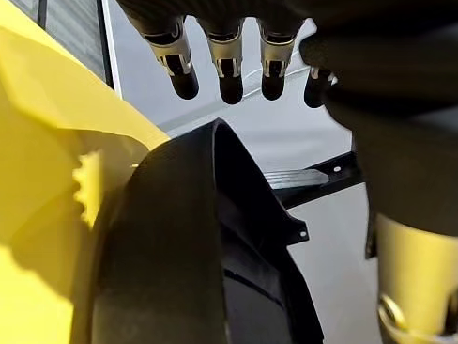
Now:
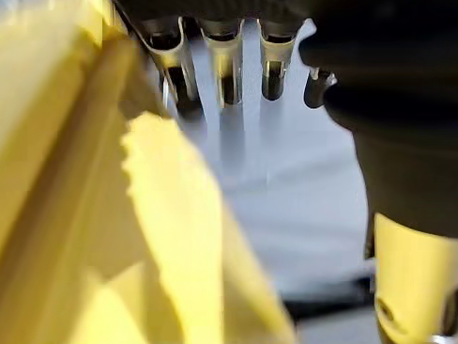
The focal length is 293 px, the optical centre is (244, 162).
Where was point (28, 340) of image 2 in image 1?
out of view
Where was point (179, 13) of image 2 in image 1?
on the gripper
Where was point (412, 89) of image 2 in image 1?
on the gripper
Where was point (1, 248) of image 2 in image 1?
out of view
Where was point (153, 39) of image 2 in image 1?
on the gripper
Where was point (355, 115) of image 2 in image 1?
on the gripper
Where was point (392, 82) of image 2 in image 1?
on the gripper
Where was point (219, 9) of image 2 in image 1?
on the gripper
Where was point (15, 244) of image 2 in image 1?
out of view
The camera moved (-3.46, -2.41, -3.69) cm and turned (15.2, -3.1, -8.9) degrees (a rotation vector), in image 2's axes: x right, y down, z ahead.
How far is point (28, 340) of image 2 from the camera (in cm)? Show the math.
Same point in image 1: out of view, so can't triangulate
Estimated depth ≈ 7.2 cm
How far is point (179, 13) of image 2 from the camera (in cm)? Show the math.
Same point in image 1: it moves with the camera, so can't triangulate
Estimated depth ≈ 8.4 cm
